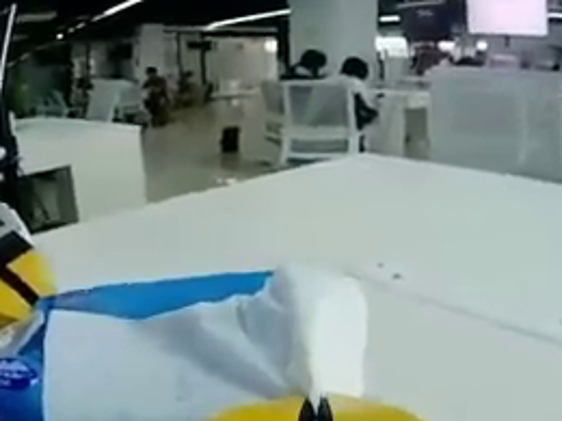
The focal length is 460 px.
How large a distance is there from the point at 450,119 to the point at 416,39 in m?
2.73

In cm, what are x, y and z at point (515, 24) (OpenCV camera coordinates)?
(180.4, -143.7, 303.1)

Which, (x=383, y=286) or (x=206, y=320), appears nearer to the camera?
(x=206, y=320)

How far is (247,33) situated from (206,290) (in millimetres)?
5499

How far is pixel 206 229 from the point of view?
0.70m

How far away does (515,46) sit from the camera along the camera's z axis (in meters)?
3.15

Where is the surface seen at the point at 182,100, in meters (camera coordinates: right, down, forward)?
(-1.147, -1.269, 5.165)

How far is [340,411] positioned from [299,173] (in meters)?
0.95

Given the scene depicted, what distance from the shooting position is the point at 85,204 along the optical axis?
6.700 ft

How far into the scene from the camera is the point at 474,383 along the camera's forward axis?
12.78 inches

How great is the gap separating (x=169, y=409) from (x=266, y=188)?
808 mm

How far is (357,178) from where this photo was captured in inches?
38.60

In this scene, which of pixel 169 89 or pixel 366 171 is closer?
pixel 366 171

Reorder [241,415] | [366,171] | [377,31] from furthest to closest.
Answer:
[377,31] → [366,171] → [241,415]

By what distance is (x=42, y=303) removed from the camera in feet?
0.61

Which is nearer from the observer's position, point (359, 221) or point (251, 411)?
point (251, 411)

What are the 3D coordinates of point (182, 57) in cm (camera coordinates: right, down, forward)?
(-119.7, -183.4, 525.2)

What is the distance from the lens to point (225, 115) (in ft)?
16.33

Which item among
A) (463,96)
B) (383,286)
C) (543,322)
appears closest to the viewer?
(543,322)

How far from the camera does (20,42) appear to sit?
476.2 cm

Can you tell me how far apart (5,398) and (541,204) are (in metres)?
0.84

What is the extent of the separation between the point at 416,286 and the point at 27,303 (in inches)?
16.22

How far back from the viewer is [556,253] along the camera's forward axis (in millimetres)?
541
